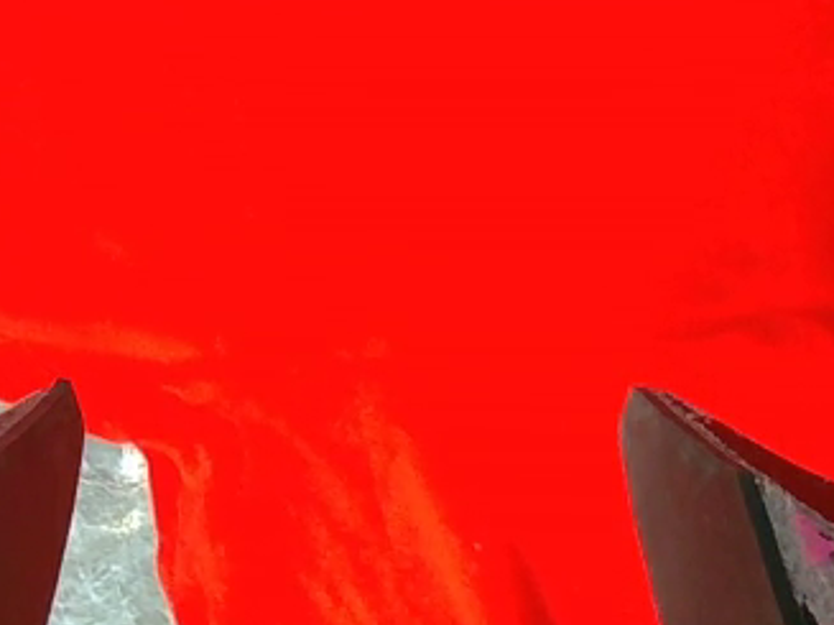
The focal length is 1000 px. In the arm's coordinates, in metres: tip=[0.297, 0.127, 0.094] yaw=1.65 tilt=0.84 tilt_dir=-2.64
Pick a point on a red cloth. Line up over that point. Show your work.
Red cloth: pixel (363, 65)
Going straight down, the gripper lands at: (498, 329)
Error right in the image ≈ -0.030 m
Error up in the image ≈ 0.058 m
Image right, in the arm's axes = (cos(yaw), sin(yaw)) = (cos(1.65), sin(1.65)) = (-0.079, 0.997)
Image up, in the arm's axes = (-sin(yaw), cos(yaw)) = (-0.997, -0.079)
Move = error right × image right + error up × image up = -0.030 × (-0.079, 0.997) + 0.058 × (-0.997, -0.079) = (-0.055, -0.034) m
Goal = tip + move = (0.297, 0.127) + (-0.055, -0.034) = (0.242, 0.093) m
Distance to move = √((-0.055)² + (-0.034)²) = 0.065 m
Lined up already (within 0.02 m)? 0.065 ≥ 0.02, so no
